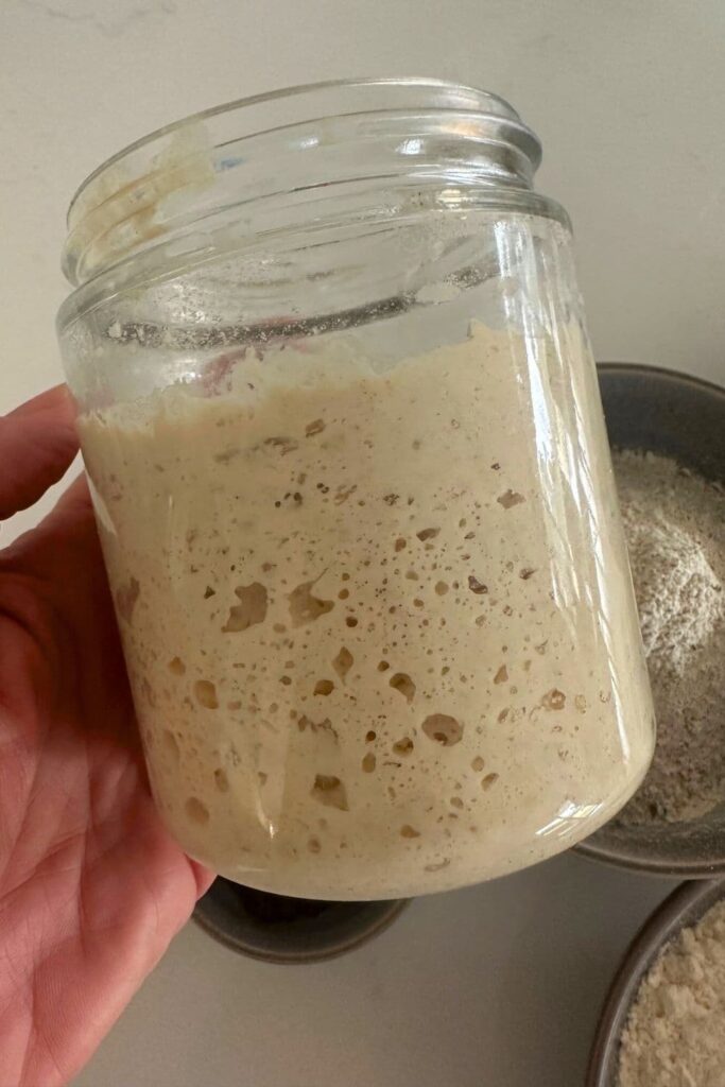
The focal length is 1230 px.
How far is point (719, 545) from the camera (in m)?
0.33
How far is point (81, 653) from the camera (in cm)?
27.6
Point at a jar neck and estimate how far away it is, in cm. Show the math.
Pixel: (298, 167)
Opposite edges: (70, 209), (523, 124)
Apparent size = sqrt((523 - 70)^2 + (209 - 124)^2) = 461 px
Real size: about 7.7 cm
Distance = focal length * real size / apparent size = 1230 * 7.7 / 461 = 20.5 cm
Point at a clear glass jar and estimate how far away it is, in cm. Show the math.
Pixel: (352, 490)
Opposite edges: (280, 99), (431, 889)
Apparent size = sqrt((431 - 280)^2 + (889 - 99)^2) = 804 px
Real size: about 13.1 cm
Distance = focal length * real size / apparent size = 1230 * 13.1 / 804 = 20.0 cm
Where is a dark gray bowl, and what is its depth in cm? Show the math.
Pixel: (289, 921)
Opposite edges: (193, 917), (385, 929)
Apparent size = sqrt((385 - 193)^2 + (929 - 917)^2) = 192 px
Real size: about 4.9 cm
Distance = focal length * real size / apparent size = 1230 * 4.9 / 192 = 31.4 cm
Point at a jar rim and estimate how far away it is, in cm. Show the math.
Pixel: (262, 116)
Opposite edges: (70, 207), (503, 99)
Apparent size = sqrt((503 - 70)^2 + (207 - 99)^2) = 446 px
Real size: about 7.5 cm
Distance = focal length * real size / apparent size = 1230 * 7.5 / 446 = 20.7 cm
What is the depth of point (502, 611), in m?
0.20
